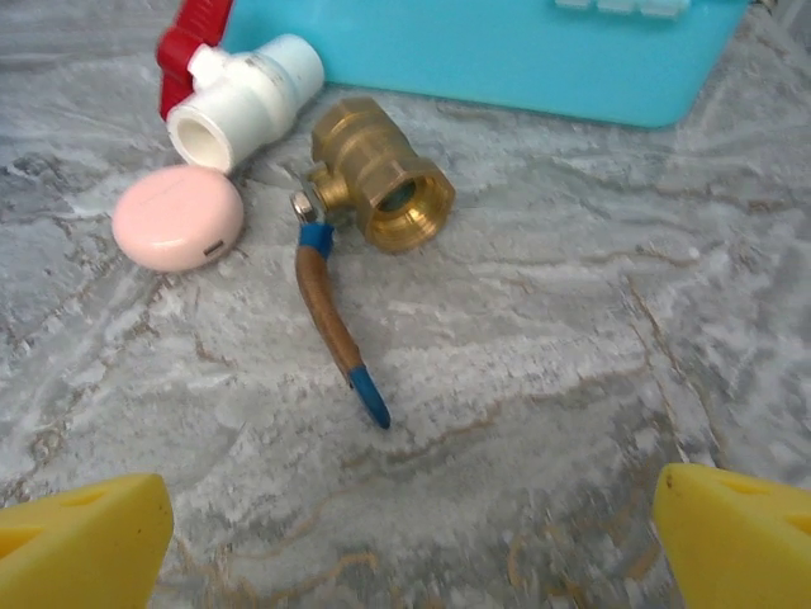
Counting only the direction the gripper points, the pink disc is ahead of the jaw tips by one hundred thirteen millimetres.
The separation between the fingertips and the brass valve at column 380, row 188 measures one hundred eleven millimetres.
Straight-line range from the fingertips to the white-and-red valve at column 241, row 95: one hundred eighty millimetres.
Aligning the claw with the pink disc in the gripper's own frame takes eighty-seven millimetres to the left and twenty-two millimetres up.
